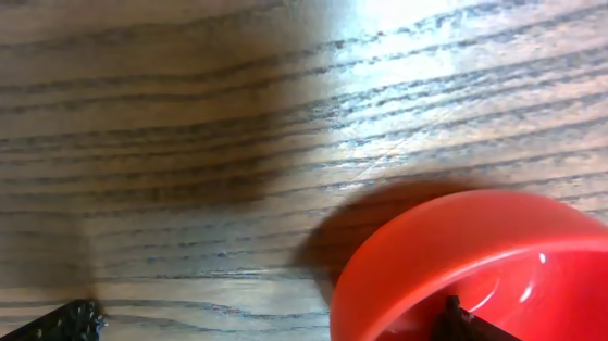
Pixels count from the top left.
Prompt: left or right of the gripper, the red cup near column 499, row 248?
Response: Right

